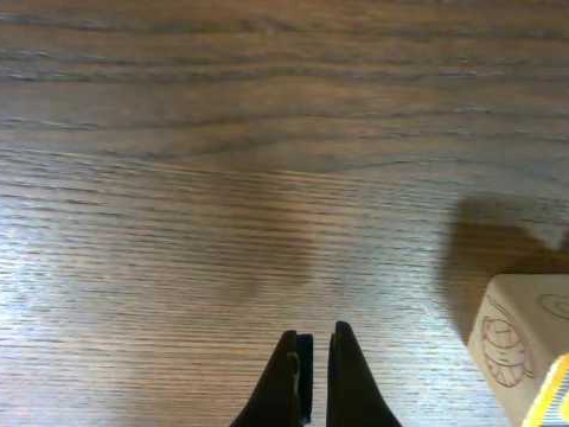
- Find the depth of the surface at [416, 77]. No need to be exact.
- 0.08 m
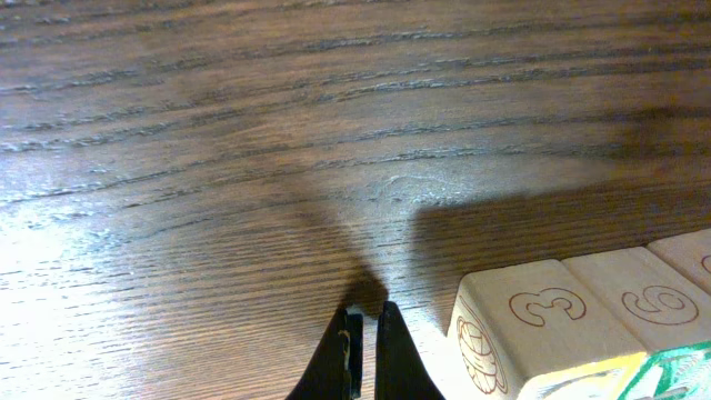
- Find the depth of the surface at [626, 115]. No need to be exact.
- 0.08 m
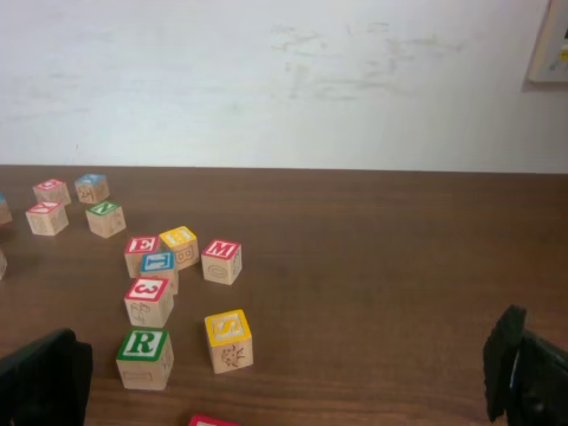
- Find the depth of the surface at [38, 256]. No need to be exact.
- 0.41 m
